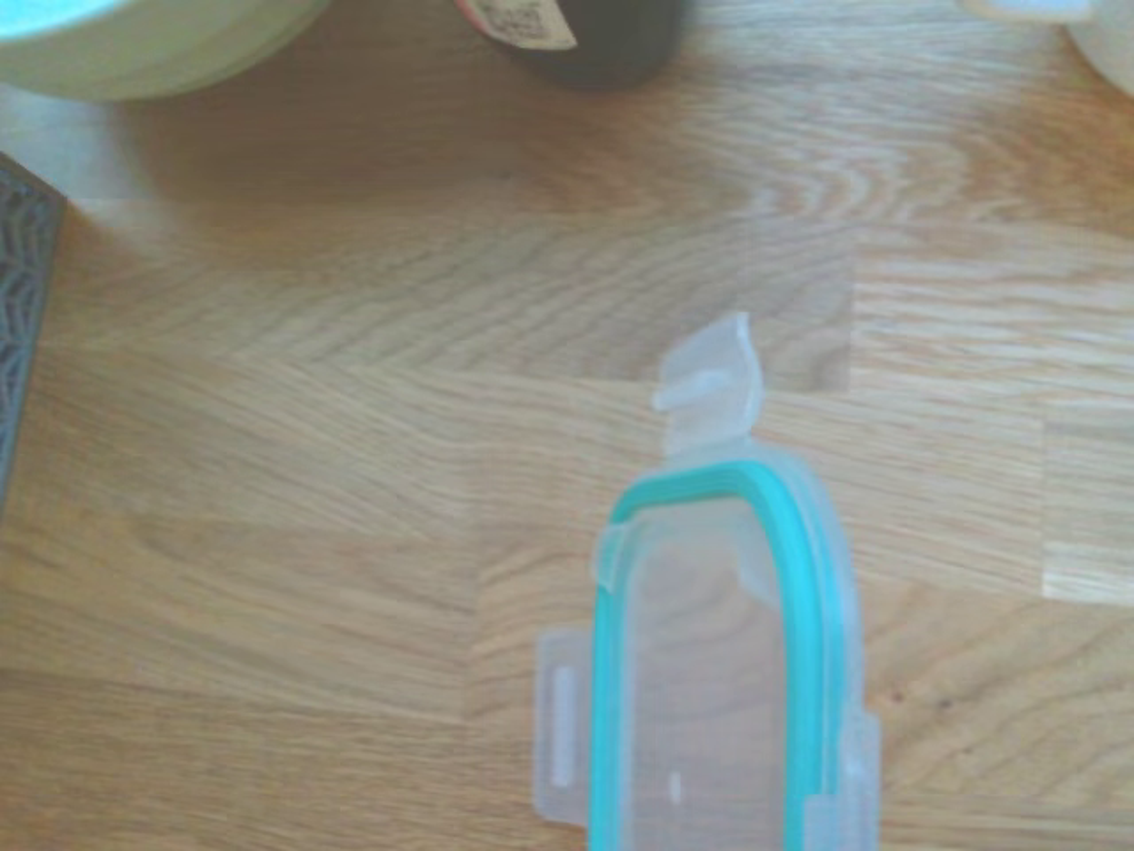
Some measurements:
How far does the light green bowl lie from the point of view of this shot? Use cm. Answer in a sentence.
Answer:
I'd say 27.5 centimeters.
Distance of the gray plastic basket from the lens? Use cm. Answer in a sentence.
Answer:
It's roughly 34.3 centimeters from the lens.
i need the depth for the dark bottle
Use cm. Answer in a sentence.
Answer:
I'd estimate 28.6 centimeters.
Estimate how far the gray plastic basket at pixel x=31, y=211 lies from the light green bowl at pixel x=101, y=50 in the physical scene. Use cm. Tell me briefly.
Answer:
Just about 9.1 centimeters.
